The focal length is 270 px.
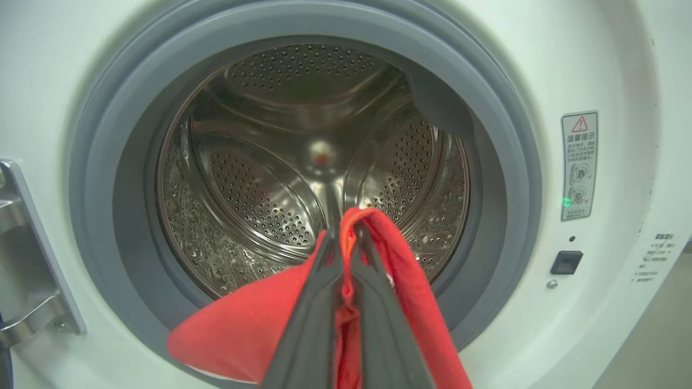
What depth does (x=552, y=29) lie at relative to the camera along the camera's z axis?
140 mm

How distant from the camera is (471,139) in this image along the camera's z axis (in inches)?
7.41

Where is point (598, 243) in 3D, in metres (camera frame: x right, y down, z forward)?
(0.197, 0.043, 0.198)

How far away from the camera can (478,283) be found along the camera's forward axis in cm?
22.1

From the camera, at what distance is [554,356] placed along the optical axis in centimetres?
23.0

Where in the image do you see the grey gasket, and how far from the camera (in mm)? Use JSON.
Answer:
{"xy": [503, 178], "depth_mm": 175}

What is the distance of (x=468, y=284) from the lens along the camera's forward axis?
9.12 inches

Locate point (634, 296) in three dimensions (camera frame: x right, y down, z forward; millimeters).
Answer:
(235, 87, 200)

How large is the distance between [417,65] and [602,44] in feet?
0.339

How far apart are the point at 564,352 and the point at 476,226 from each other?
142 mm

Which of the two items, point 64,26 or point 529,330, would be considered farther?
point 529,330

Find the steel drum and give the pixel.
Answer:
(259, 189)

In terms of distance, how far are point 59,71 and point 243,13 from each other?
109 mm

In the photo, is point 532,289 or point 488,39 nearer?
point 488,39

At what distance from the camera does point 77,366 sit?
22.3cm

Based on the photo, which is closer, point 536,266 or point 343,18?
point 343,18

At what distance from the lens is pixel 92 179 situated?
0.164 m

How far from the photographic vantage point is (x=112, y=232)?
18.9cm

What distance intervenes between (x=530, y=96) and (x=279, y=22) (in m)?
0.150
